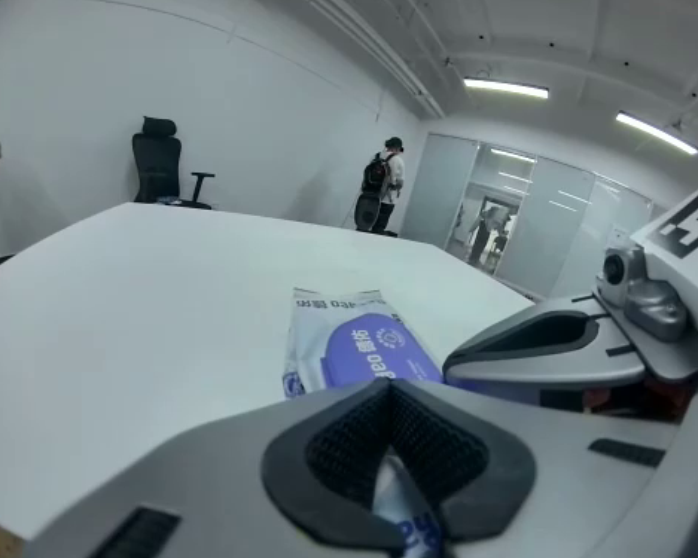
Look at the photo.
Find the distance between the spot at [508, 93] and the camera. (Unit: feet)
8.8
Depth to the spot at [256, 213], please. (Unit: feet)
8.5
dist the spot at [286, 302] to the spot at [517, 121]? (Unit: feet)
15.7
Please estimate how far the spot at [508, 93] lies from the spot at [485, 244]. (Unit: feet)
9.7
